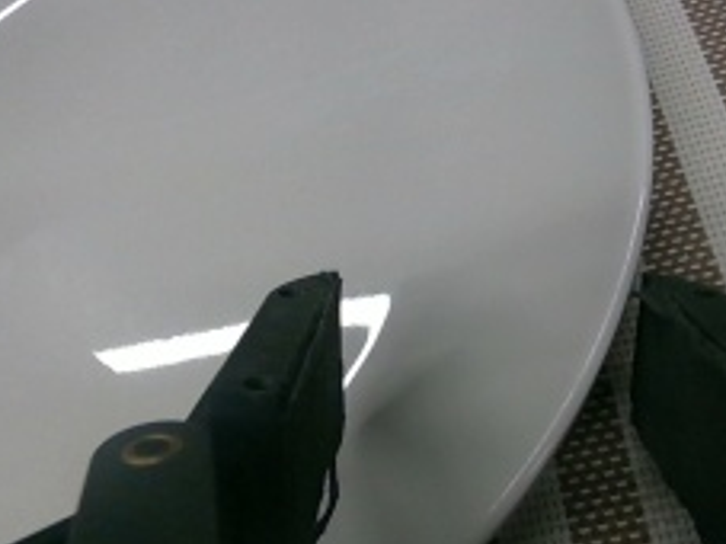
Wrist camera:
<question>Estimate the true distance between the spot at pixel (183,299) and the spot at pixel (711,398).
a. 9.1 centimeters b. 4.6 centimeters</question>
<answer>a. 9.1 centimeters</answer>
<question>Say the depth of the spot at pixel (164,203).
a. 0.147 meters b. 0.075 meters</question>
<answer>a. 0.147 meters</answer>
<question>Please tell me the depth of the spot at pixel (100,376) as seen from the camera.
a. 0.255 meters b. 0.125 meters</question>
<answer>b. 0.125 meters</answer>
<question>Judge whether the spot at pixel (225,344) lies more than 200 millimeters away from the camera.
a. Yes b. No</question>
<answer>b. No</answer>
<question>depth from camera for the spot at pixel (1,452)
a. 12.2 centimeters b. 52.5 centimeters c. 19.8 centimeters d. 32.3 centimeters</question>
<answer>a. 12.2 centimeters</answer>
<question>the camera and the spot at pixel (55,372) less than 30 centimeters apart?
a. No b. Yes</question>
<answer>b. Yes</answer>
